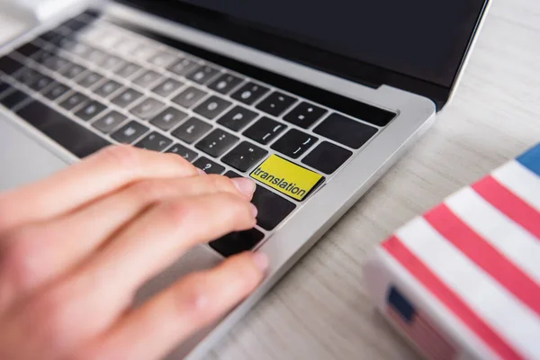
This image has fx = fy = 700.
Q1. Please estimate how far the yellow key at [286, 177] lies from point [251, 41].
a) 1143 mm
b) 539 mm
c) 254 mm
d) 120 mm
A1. d

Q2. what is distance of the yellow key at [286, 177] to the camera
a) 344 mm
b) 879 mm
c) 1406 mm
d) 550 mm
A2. a

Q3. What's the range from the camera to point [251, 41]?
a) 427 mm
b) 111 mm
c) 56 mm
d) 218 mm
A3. a

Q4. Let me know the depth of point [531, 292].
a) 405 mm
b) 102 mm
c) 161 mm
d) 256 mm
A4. d

